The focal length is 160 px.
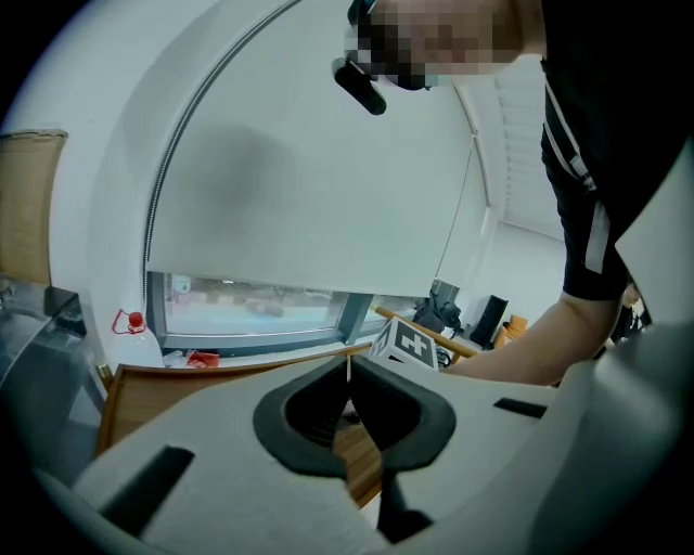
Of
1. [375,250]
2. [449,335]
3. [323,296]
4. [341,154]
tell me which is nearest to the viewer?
[341,154]

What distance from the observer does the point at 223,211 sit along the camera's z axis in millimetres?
347

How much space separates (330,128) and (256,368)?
2.305 feet

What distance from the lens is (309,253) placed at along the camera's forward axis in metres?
0.549

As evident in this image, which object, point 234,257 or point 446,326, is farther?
point 446,326

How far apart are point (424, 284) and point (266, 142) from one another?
1381mm

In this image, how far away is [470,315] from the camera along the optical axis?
302.9cm

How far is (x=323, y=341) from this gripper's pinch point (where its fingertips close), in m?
0.829

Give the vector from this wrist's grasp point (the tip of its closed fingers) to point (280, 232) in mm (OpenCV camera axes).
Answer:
(-203, -189, 353)

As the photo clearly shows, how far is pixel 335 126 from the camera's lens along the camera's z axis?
43.2 centimetres

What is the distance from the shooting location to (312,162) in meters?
0.442

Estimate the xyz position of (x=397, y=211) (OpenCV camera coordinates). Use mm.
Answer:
(264, -333, 773)

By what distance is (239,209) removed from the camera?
369 mm

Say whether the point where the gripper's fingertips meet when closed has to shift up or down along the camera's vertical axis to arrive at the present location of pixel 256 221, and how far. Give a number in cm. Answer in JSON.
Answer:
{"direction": "up", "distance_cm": 20.9}

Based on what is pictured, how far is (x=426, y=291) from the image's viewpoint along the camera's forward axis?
1.400m

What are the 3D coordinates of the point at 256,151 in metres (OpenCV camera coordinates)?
(-0.235, -0.336, 0.337)

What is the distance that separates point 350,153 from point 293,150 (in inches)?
8.61

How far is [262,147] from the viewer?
343 mm

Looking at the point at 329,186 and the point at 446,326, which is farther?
the point at 446,326

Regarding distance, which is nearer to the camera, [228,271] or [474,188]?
[228,271]

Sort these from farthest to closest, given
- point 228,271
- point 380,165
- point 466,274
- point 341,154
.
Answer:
1. point 466,274
2. point 380,165
3. point 341,154
4. point 228,271

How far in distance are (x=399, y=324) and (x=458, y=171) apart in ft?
5.459

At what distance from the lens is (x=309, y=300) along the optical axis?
3.411 ft

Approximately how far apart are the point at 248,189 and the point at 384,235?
0.602 meters

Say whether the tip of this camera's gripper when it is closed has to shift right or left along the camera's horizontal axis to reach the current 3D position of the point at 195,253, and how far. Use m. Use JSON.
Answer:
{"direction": "left", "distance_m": 0.392}

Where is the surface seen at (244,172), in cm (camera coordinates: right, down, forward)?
(-26.2, -27.3, 34.3)

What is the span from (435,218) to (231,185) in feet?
3.986
